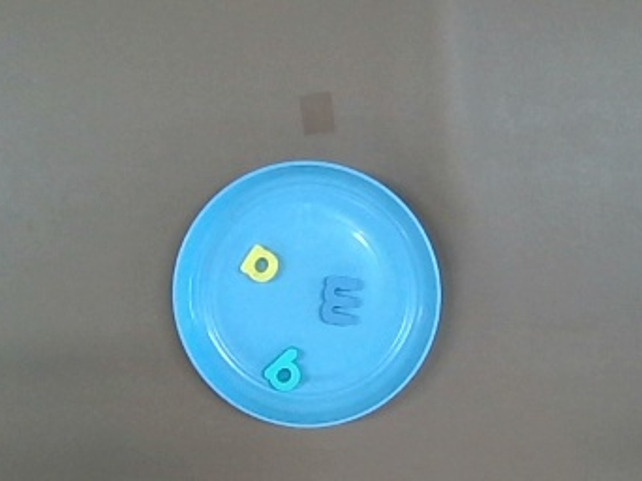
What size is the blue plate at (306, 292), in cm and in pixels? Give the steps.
Actual span ≈ 19.8 cm
Opposite edges: (173, 294), (440, 294)
Span in the image = 440 − 173 = 267 px
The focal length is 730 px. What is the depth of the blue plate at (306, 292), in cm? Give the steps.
Distance from the camera = focal length × actual span / span in the image = 730 × 19.8 / 267 = 54.1 cm
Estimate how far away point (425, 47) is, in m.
0.539
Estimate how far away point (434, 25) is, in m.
0.537
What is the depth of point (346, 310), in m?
0.557
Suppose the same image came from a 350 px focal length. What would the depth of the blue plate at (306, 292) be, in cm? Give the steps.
Distance from the camera = focal length × actual span / span in the image = 350 × 19.8 / 267 = 26.0 cm
